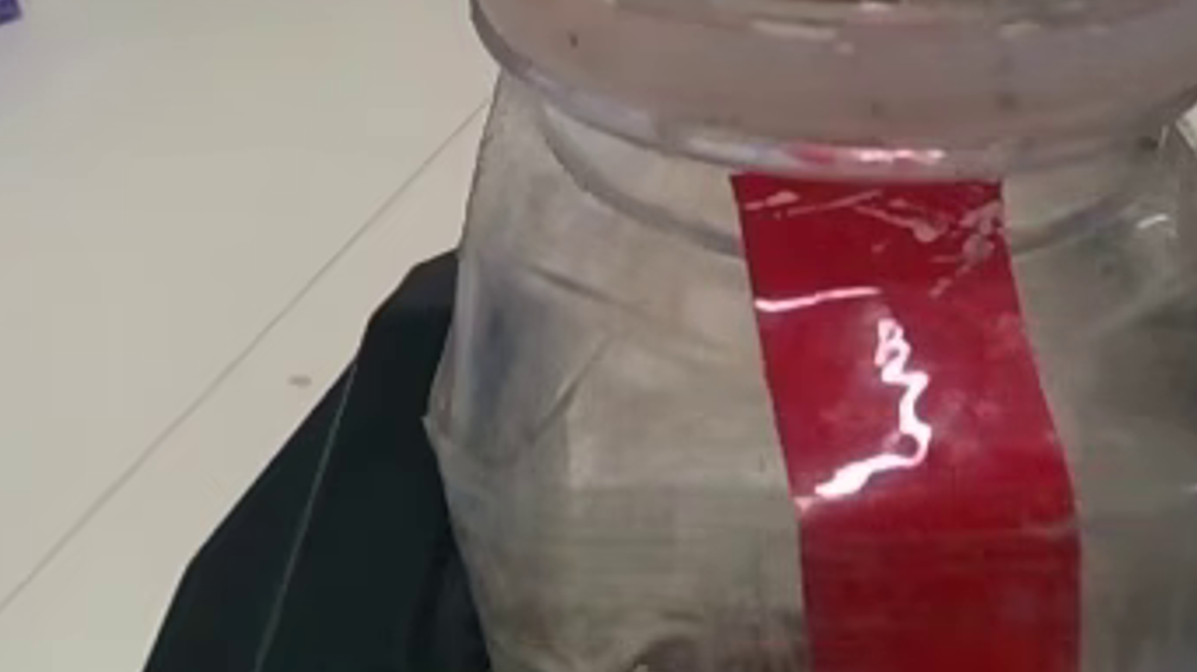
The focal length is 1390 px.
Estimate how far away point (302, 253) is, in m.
0.448
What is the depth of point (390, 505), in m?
0.065
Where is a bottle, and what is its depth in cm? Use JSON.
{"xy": [887, 432], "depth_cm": 5.7}
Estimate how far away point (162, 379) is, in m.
0.392
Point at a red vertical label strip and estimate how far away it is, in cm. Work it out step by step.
Pixel: (932, 495)
Edges: (803, 587), (1078, 554)
Size in the image = √((1078 - 803)² + (587 - 554)²) = 277 px
Actual size ≈ 1.1 cm
Distance from the camera = focal length · actual size / size in the image = 1390 · 1.1 / 277 = 5.5 cm
